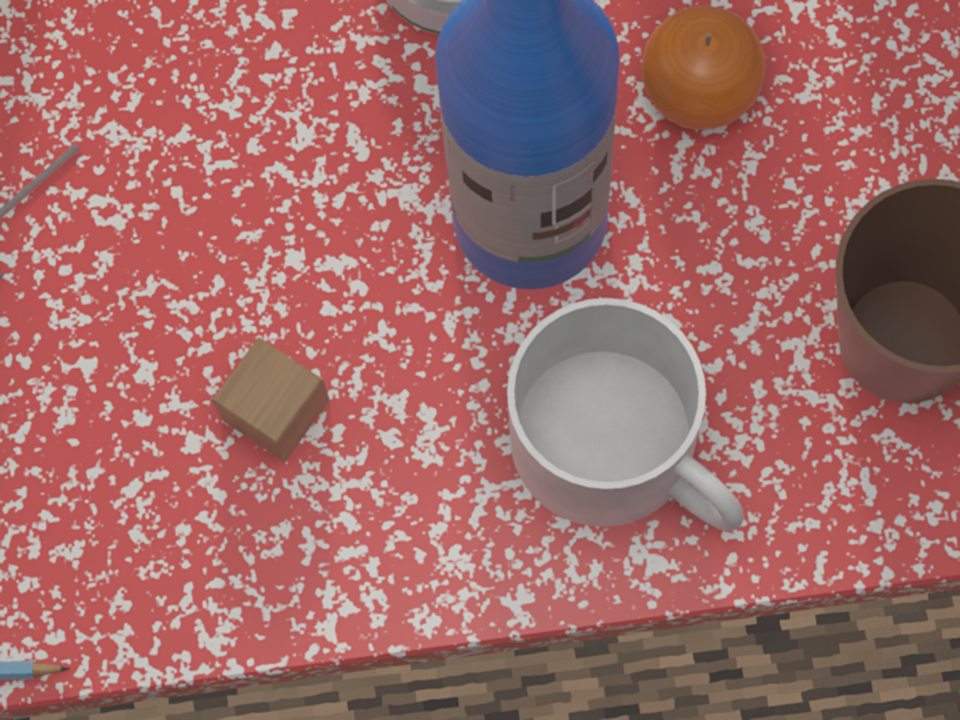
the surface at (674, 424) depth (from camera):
106.5 centimetres
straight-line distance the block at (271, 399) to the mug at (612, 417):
16.2 centimetres
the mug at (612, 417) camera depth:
106.7 centimetres
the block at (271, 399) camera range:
104.0 centimetres
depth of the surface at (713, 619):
106.1 centimetres
